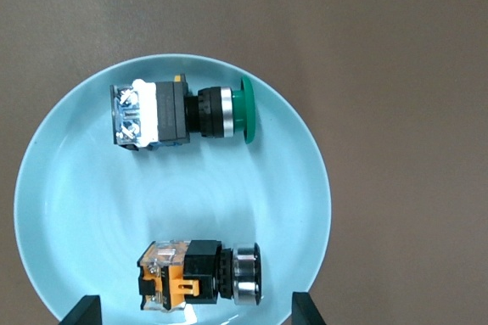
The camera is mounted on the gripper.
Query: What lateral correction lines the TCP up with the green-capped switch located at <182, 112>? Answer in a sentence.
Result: With respect to the gripper tips, the lateral displacement of the green-capped switch located at <182, 112> is 10 mm to the left.
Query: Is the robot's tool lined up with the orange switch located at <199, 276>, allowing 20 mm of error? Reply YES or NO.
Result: YES
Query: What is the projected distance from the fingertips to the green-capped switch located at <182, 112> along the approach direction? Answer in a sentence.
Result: Projected onto the approach axis, the distance from the fingertips to the green-capped switch located at <182, 112> comes to 22 mm.
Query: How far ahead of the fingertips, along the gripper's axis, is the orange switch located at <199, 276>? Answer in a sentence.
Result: Depth-wise, along the approach, the orange switch located at <199, 276> lies in front of the fingers by 11 mm.
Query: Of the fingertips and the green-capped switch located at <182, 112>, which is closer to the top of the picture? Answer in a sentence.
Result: The green-capped switch located at <182, 112> is nearer the top of the picture than the fingertips.
